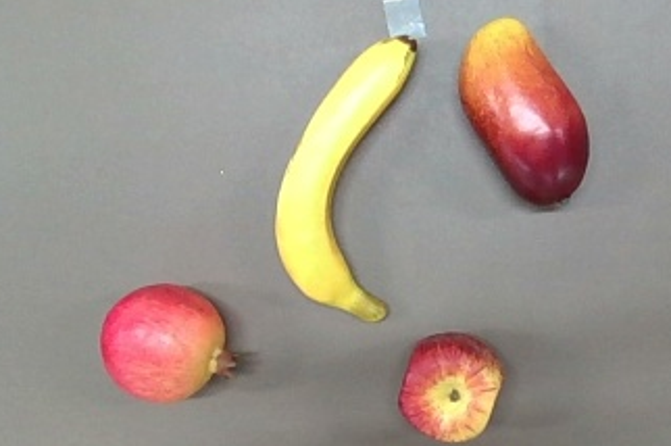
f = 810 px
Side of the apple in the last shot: right.
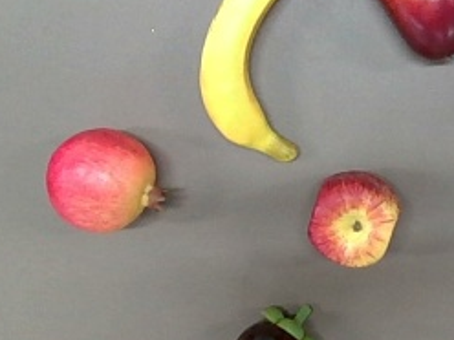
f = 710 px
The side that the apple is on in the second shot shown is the right.
